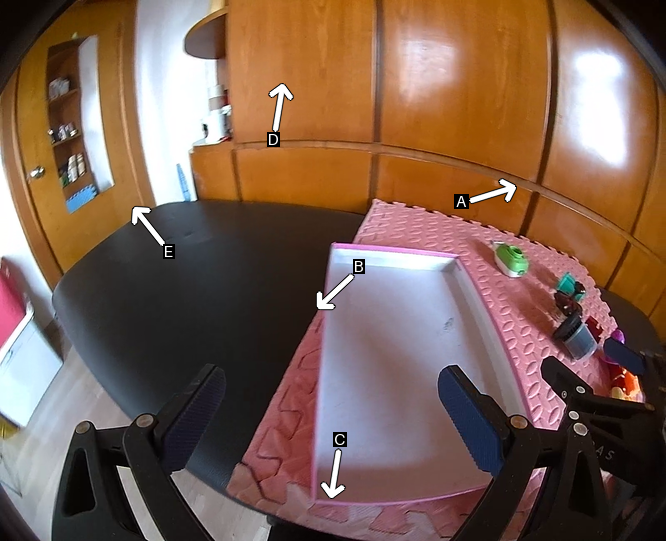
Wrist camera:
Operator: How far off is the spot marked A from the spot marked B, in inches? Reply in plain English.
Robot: The distance separating the spot marked B and the spot marked A is roughly 19.8 in.
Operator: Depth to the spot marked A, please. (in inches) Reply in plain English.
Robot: The spot marked A has a depth from the camera of 17.1 in.
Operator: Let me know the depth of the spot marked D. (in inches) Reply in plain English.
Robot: The photo places the spot marked D at a depth of 17.8 in.
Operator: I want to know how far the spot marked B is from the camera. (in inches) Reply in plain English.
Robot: The distance from the camera to the spot marked B is 13.1 in.
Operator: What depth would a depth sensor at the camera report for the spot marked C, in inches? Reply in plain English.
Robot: The photo places the spot marked C at a depth of 5.8 in.
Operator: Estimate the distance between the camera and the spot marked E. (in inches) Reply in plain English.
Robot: The distance between the lens and the spot marked E is 55.0 in.
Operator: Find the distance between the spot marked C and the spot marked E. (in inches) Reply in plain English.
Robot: The spot marked E lies at a distance from the spot marked C of about 80.2 in.
